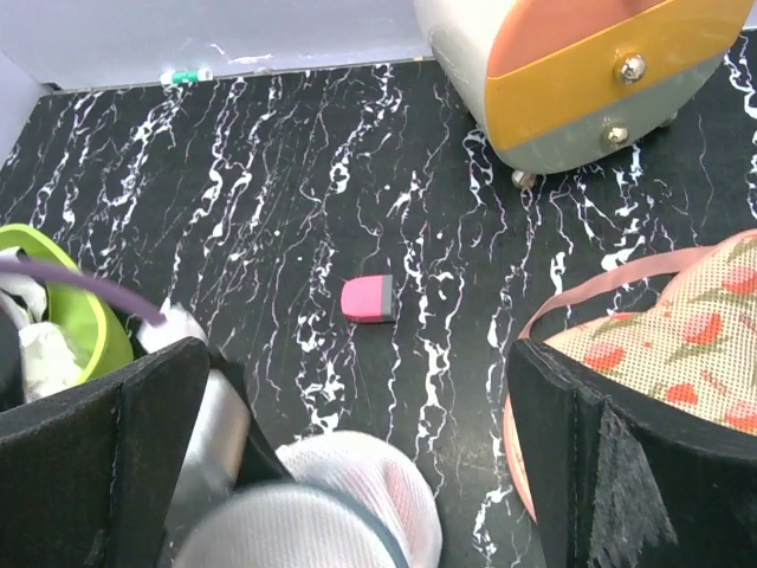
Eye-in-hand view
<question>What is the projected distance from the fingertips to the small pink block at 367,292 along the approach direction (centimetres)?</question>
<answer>Approximately 24 cm</answer>
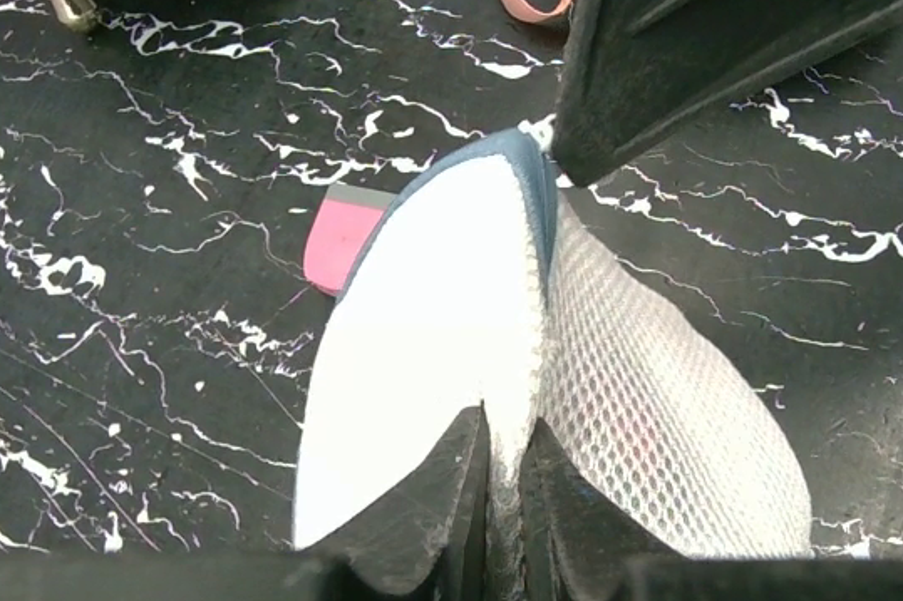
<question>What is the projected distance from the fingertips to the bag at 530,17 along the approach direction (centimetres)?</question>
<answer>Approximately 29 cm</answer>
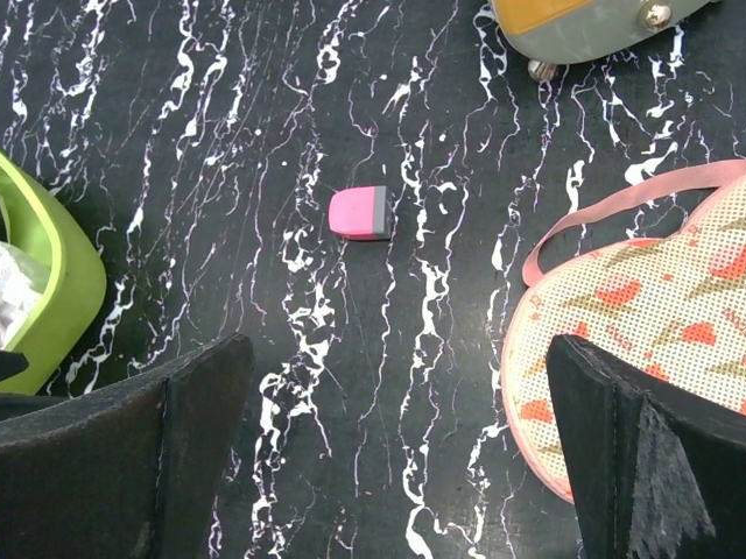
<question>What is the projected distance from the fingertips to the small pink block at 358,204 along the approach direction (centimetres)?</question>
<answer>Approximately 25 cm</answer>
